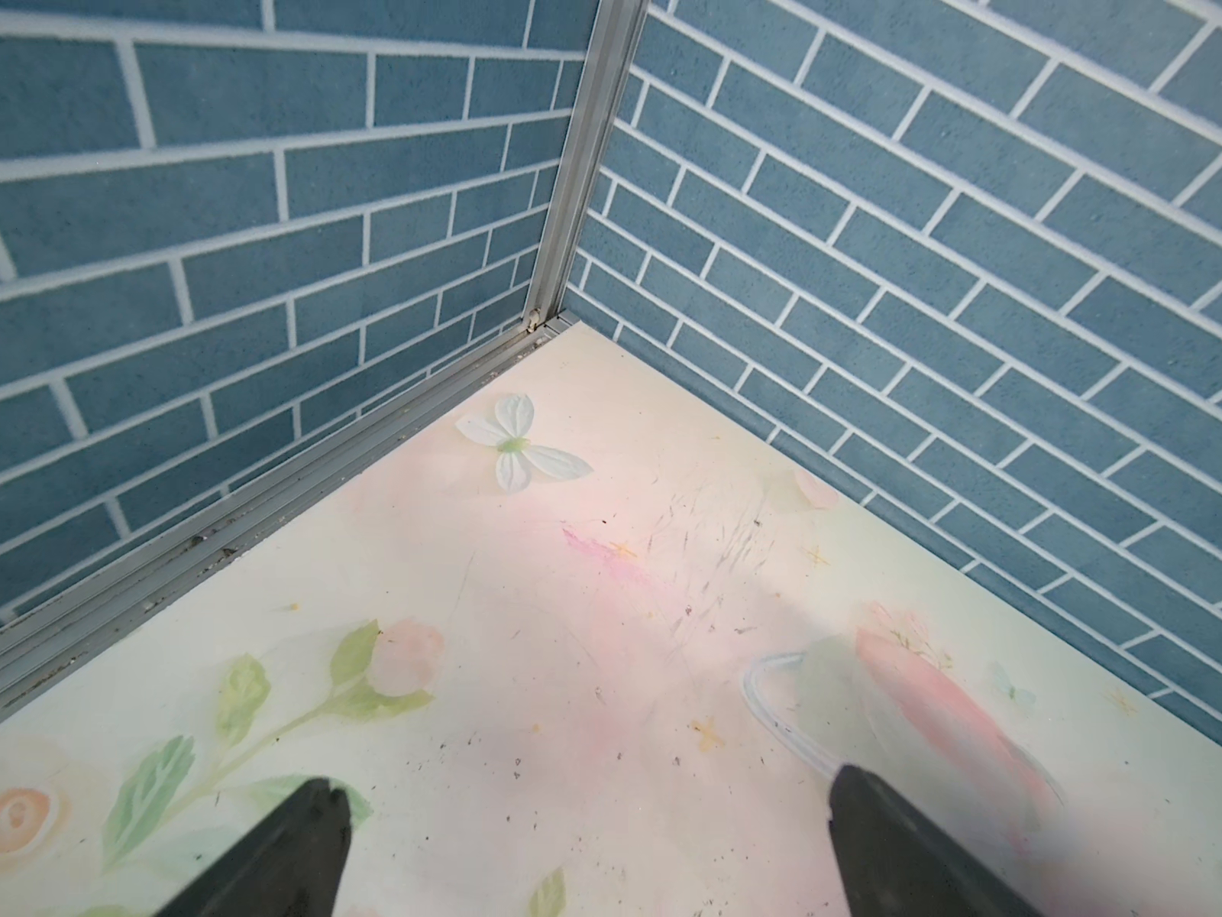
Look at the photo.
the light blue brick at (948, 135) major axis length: 11.2 cm
